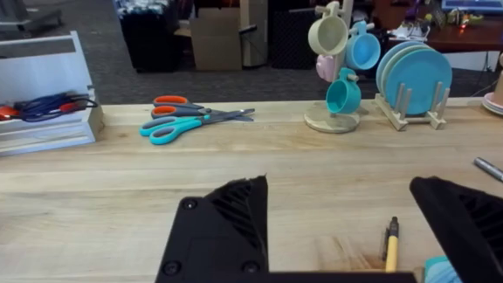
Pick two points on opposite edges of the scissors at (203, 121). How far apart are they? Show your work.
True size ≈ 21.1 cm
Opposite edges: (142, 135), (254, 110)
Size in the image = √((254 − 142)² + (135 − 110)²) = 115 px
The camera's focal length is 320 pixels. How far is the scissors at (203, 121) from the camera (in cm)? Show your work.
Depth = focal length × true size ÷ size in the image = 320 × 21.1 ÷ 115 = 58.7 cm
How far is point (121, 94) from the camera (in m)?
2.78
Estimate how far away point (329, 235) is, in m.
0.38
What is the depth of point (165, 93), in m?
2.78
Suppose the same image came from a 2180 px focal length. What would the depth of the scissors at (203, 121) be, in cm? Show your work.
Depth = focal length × true size ÷ size in the image = 2180 × 21.1 ÷ 115 = 400.0 cm
